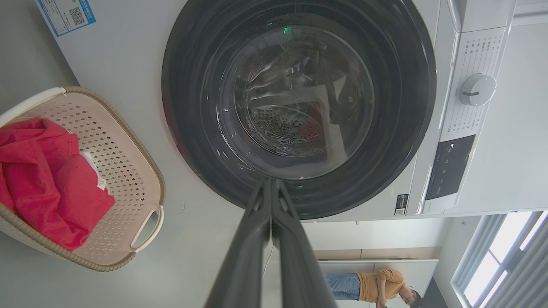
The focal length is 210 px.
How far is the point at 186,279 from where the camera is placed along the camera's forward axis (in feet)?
2.368

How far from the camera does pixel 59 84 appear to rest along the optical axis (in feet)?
1.297

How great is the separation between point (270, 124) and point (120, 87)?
0.303 metres

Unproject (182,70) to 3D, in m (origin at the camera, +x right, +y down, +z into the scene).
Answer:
(-0.151, -0.133, 0.344)

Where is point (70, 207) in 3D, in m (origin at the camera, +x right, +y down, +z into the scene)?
(-0.290, 0.081, 0.289)

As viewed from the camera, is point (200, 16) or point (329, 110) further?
point (329, 110)

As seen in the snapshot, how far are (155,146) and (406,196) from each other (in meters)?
0.537

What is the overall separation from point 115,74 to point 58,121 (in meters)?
0.124

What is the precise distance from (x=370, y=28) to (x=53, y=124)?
1.730 feet

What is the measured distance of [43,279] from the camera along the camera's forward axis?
13.08 inches

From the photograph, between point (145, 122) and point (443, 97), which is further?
point (145, 122)

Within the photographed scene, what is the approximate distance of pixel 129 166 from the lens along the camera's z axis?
437mm

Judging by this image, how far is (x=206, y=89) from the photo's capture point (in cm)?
36.8

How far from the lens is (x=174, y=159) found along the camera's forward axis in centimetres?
46.9

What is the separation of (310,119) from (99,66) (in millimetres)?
419

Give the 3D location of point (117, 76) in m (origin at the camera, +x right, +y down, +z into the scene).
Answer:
(-0.298, -0.142, 0.391)

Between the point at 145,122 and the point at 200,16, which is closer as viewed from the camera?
the point at 200,16

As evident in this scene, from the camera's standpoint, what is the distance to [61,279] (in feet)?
1.185

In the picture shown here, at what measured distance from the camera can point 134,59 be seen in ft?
1.221

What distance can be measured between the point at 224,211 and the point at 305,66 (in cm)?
38.6

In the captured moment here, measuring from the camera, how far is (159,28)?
1.127ft
